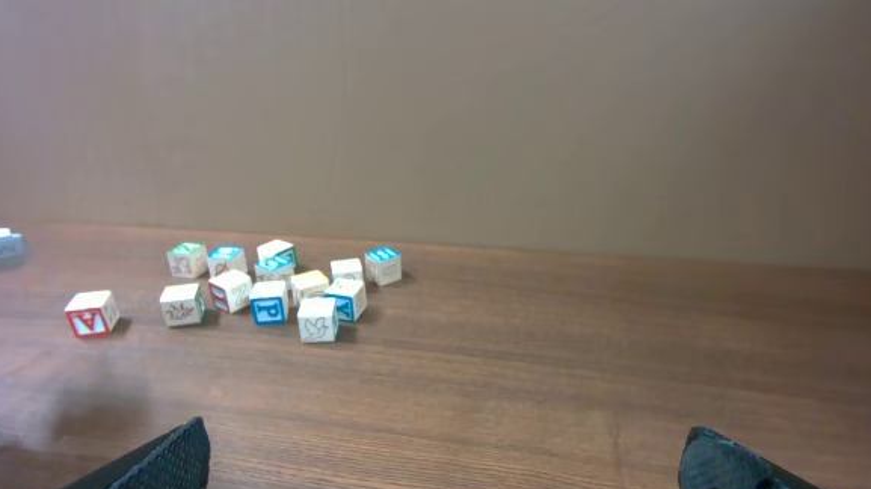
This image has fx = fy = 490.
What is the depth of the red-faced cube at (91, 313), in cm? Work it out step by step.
Physical size ≈ 4.4 cm
Edges: (88, 291), (95, 337)
Size in pixels = √((95 - 88)² + (337 - 291)²) = 47 px
Depth = focal length × physical size / size in pixels = 490 × 4.4 / 47 = 45.9 cm
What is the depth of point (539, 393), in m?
0.379
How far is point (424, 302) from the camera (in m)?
0.503
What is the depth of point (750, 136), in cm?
52.6
